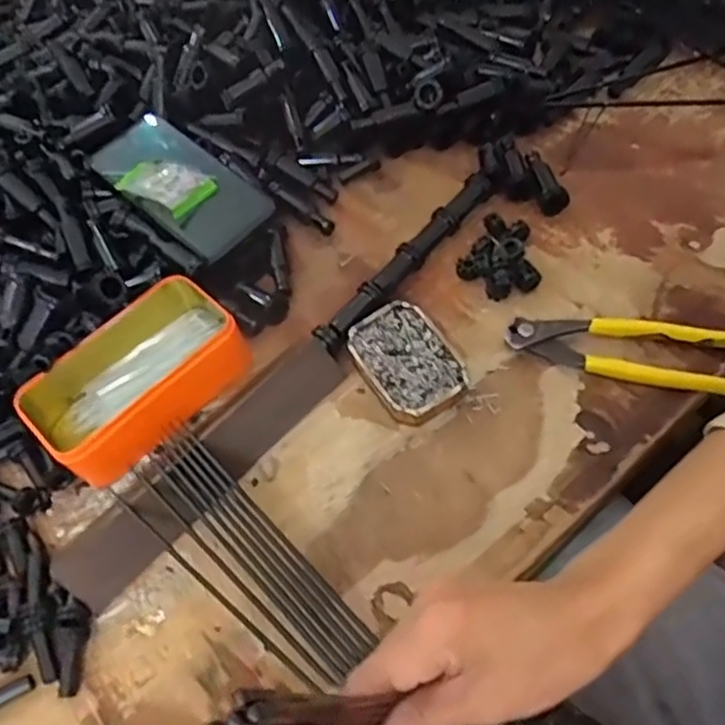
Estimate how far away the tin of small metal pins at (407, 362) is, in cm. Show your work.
Edge pixels: (368, 315), (438, 412)
True size ~ 8.6 cm
Size in pixels = sqrt((438 - 368)**2 + (412 - 315)**2) = 120 px
Focal length ~ 650 px
Distance = focal length * true size / size in pixels = 650 * 8.6 / 120 = 46.6 cm
